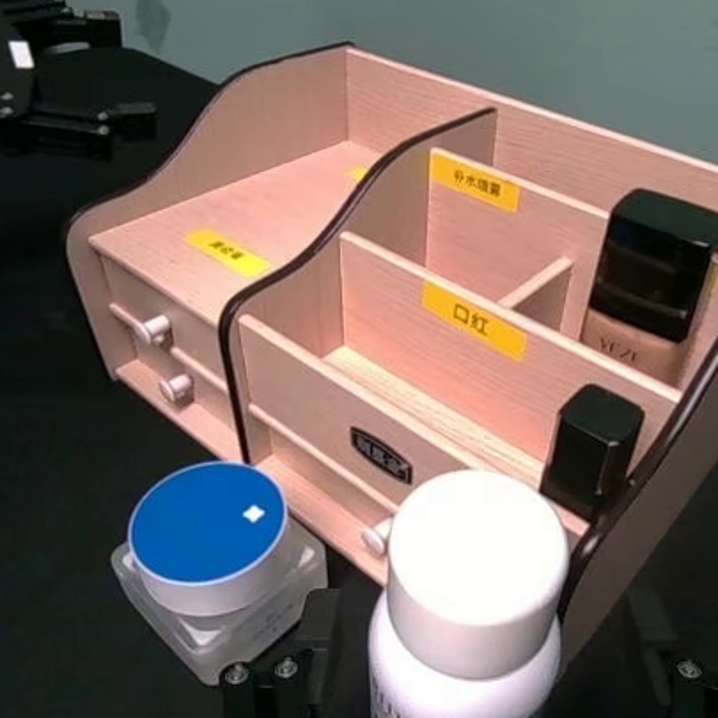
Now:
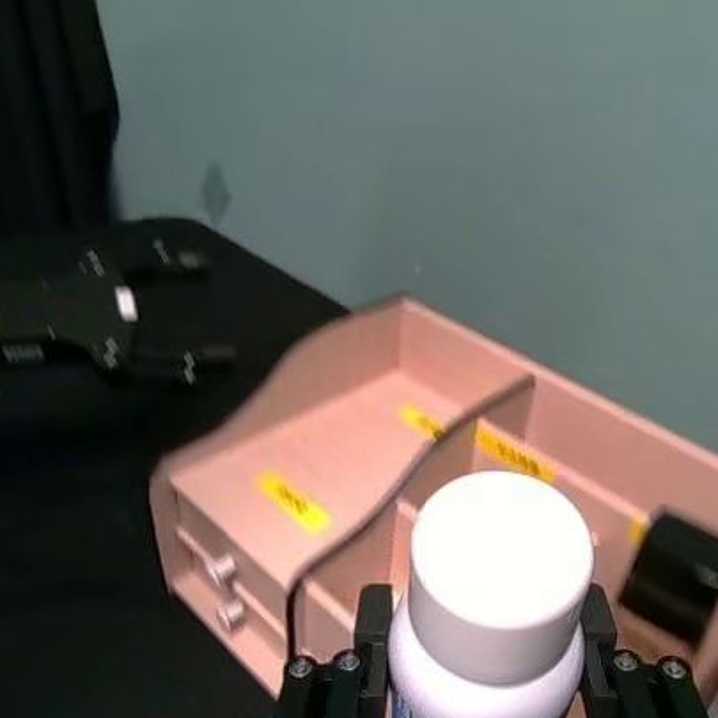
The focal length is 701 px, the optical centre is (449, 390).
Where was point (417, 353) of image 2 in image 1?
[367, 113]
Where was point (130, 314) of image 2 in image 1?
[26, 64]
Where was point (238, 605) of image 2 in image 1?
[183, 377]
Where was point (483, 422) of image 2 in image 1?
[438, 151]
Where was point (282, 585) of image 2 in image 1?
[214, 323]
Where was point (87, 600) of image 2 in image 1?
[23, 390]
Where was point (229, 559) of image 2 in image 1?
[162, 317]
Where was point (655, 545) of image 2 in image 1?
[628, 215]
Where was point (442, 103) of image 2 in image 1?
out of view
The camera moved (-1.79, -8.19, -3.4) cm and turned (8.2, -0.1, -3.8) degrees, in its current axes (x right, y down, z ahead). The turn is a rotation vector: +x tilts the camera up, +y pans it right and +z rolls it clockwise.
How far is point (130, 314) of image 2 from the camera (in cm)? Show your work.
Match in image 1: (26, 64)
Lens distortion: small
With the camera's turn undone = (26, 64) rotated by (-8.2, 0.1, 3.8) degrees = (69, 154)
Disparity in y = 154 - 314 = -160 px
Pixels from centre = 154 - 390 = -236 px
Depth = (focal length × move down - pixels from centre × move ahead) / disparity = (701 × (-8.19) - (-236) × (-3.4)) / (-160) = (-5741.19 - 802.4) / (-160) = -6543.59 / (-160) = 40.9 cm
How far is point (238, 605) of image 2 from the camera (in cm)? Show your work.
Match in image 1: (183, 377)
Lens distortion: small
With the camera's turn undone = (183, 377) rotated by (-8.2, 0.1, 3.8) degrees = (181, 460)
Disparity in y = 460 - 605 = -145 px
Pixels from centre = 460 - 390 = 70 px
Depth = (focal length × move down - pixels from centre × move ahead) / disparity = (701 × (-8.19) - 70 × (-3.4)) / (-145) = (-5741.19 - (-238)) / (-145) = -5503.19 / (-145) = 38.0 cm
